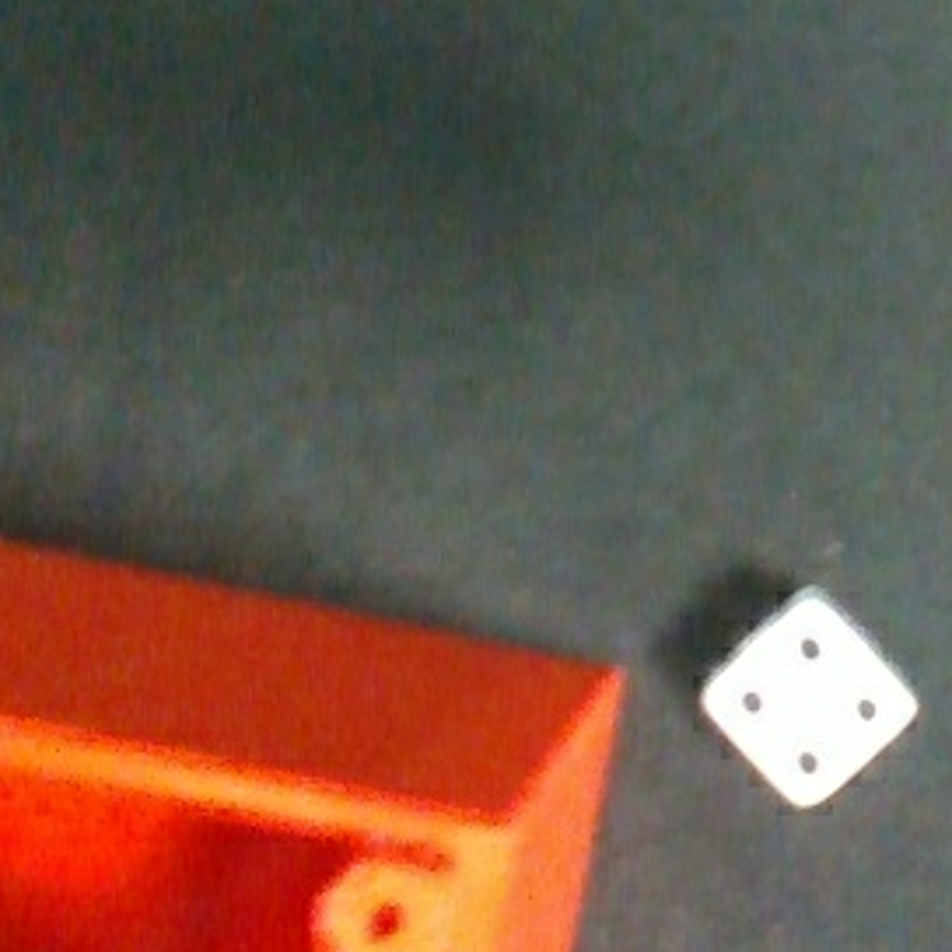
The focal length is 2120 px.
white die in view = Yes.
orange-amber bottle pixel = No orange-amber bottle in this image.
